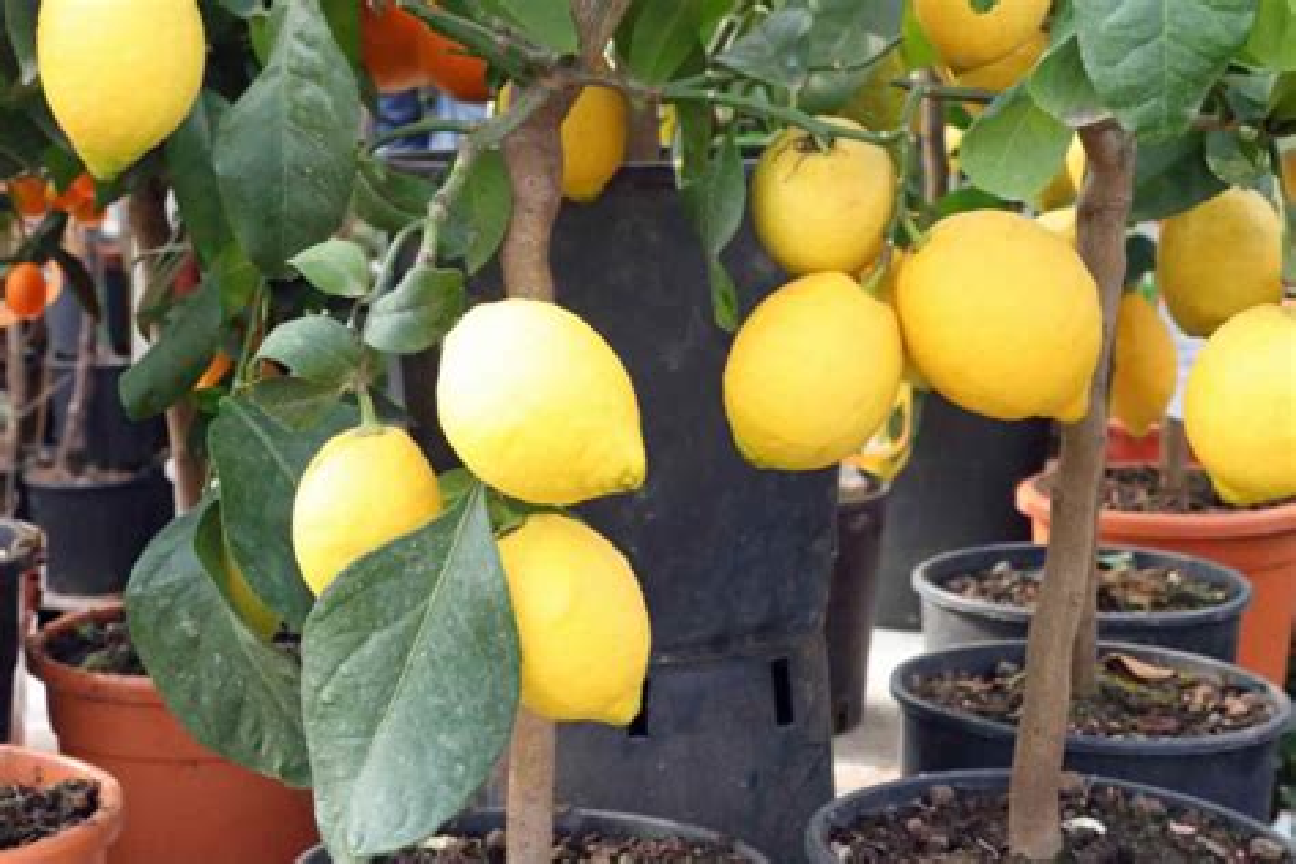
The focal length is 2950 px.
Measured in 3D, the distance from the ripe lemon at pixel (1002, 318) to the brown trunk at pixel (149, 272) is 2.2 ft.
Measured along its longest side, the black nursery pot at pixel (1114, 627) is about 0.7 ft.
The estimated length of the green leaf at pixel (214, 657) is 0.4 ft.
